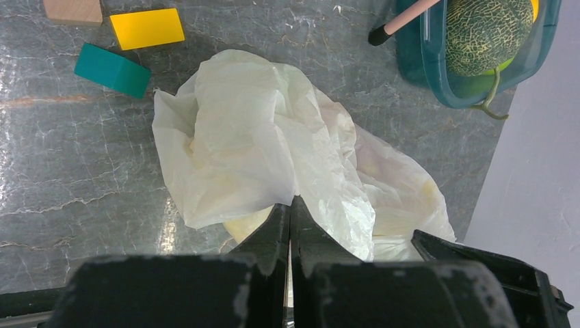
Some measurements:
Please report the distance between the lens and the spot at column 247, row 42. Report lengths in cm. about 29.4 cm
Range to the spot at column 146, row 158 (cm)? about 26.8 cm
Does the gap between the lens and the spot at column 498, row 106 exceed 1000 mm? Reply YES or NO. NO
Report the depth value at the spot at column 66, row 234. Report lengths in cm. about 24.7 cm
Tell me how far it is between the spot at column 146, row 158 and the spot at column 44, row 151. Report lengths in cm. about 7.2 cm
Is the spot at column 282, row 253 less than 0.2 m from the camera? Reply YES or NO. YES
